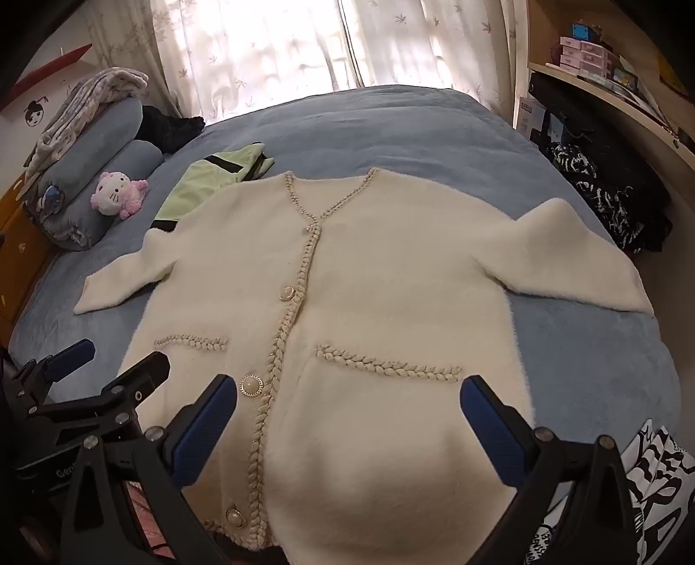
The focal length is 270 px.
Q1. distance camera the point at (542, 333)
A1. 0.250 m

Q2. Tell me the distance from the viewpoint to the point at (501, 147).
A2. 0.541 m

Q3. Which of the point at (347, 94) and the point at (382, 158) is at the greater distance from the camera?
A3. The point at (347, 94)

